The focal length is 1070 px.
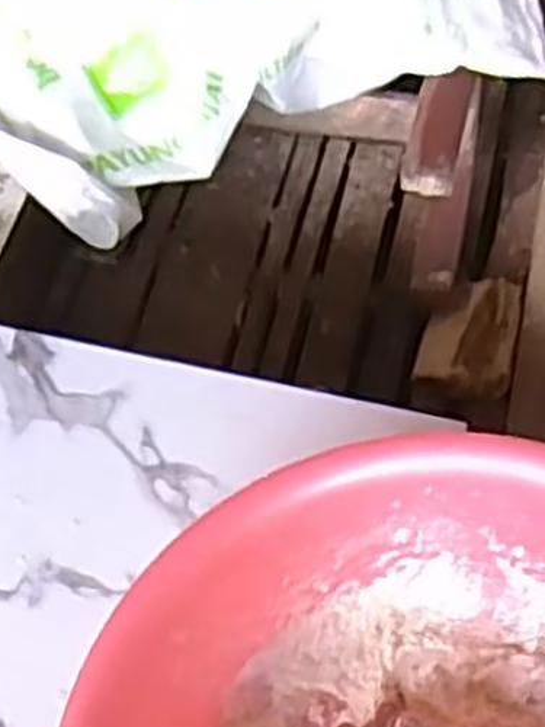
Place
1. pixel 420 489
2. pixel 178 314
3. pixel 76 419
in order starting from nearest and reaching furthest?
1. pixel 420 489
2. pixel 76 419
3. pixel 178 314

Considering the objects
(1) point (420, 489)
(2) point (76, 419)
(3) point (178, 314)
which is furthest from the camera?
(3) point (178, 314)

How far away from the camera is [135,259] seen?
1.36 m

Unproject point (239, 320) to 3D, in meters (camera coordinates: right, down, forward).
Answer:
(-0.038, -0.049, 1.303)

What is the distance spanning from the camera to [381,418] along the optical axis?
798 mm

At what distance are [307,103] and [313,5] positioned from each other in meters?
0.11

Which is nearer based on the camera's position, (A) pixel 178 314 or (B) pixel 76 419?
(B) pixel 76 419

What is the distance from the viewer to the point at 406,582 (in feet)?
2.18

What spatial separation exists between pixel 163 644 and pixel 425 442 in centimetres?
19.2

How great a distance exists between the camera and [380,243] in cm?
134.6

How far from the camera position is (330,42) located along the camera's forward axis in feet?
3.77

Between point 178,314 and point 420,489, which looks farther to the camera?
point 178,314

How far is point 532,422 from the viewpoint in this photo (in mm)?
1025

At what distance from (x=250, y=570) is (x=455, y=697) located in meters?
0.16

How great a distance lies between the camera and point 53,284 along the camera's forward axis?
133.3cm

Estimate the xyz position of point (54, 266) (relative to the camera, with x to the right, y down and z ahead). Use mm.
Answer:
(-260, -113, 1333)

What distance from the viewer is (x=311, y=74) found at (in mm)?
1165

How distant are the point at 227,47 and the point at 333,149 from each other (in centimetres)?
32.0

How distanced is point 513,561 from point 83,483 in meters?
0.30

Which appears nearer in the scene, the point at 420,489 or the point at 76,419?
the point at 420,489

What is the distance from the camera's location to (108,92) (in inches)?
46.49

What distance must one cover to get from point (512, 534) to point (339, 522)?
4.27 inches

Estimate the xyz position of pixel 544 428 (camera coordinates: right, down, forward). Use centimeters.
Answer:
(26.6, 6.3, 102.1)
